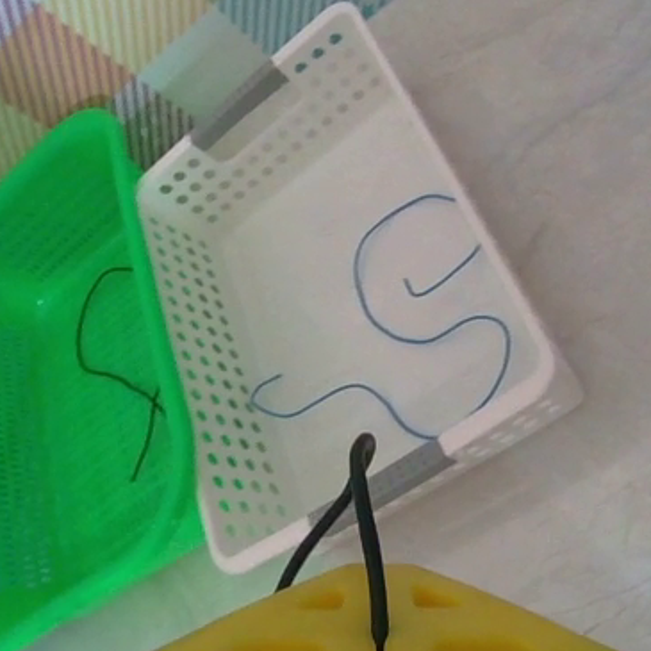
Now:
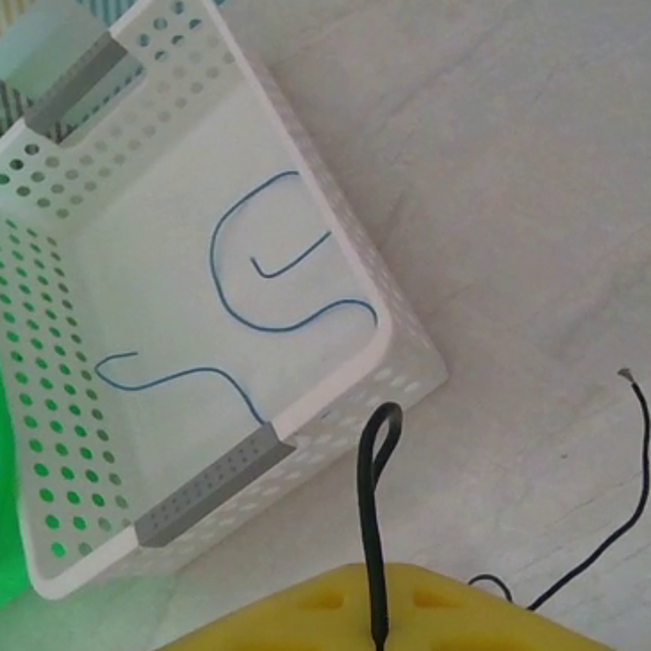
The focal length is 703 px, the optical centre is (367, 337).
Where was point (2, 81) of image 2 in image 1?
[158, 92]
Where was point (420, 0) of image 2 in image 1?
[563, 35]
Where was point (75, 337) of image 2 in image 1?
[228, 336]
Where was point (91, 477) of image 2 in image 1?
[250, 466]
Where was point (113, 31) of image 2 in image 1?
[275, 60]
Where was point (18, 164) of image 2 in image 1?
[181, 176]
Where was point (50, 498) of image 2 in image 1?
[221, 484]
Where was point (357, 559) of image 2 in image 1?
[491, 556]
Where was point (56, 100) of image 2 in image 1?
[220, 121]
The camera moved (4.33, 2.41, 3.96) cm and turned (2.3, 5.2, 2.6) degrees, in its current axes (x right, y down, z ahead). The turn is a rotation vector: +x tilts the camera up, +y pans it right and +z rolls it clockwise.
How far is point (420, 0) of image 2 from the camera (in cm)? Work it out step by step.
In image 1: (563, 35)
Lens distortion: small
With the camera's turn undone = (563, 35) rotated by (-2.3, -5.2, -2.6) degrees = (481, 67)
Shift in y = 67 − 0 = 67 px
Pixels from centre = 67 − 337 = -270 px
Depth = (focal length × move down − pixels from centre × move ahead) / shift = (703 × 2.41 − (-270) × 3.96) / 67 = (1694.23 − (-1069.2)) / 67 = 2763.43 / 67 = 41.2 cm
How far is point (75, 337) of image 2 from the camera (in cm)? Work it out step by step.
In image 1: (228, 336)
Lens distortion: small
With the camera's turn undone = (228, 336) rotated by (-2.3, -5.2, -2.6) degrees = (161, 372)
Shift in x = 161 − 75 = 86 px
Pixels from centre = 161 − 367 = -206 px
Depth = (focal length × move right − pixels from centre × move ahead) / shift = (703 × 4.33 − (-206) × 3.96) / 86 = (3043.99 − (-815.76)) / 86 = 3859.75 / 86 = 44.9 cm
